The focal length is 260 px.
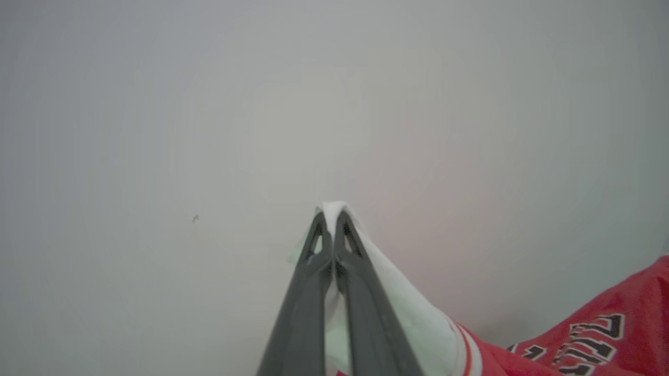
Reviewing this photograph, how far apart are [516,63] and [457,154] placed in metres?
0.15

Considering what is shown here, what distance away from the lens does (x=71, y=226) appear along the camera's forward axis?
267 millimetres

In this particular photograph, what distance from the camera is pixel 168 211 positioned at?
0.908 feet

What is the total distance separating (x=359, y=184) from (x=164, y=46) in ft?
0.82

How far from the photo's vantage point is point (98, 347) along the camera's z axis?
0.32 m

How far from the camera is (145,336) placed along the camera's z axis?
1.087 feet

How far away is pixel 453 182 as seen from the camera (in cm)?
37.9

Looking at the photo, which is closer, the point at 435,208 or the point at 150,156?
the point at 150,156

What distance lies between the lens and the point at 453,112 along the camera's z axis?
353 millimetres

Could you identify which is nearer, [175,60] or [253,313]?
[175,60]

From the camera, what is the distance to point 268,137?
27.2 cm

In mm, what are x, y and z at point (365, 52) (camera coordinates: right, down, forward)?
(37, -176, 302)

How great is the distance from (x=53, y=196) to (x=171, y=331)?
0.21 metres

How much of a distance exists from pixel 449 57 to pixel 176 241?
406 mm

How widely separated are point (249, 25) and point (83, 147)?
21.4 cm

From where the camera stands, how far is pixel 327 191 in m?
0.29

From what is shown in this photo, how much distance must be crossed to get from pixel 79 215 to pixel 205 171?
145mm

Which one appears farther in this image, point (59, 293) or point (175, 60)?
point (59, 293)

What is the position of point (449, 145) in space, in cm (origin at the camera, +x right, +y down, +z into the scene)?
(16.3, -7.7, 35.9)

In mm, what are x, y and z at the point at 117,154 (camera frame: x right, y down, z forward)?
(-221, -46, 254)

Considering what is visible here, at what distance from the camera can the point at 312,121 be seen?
282mm
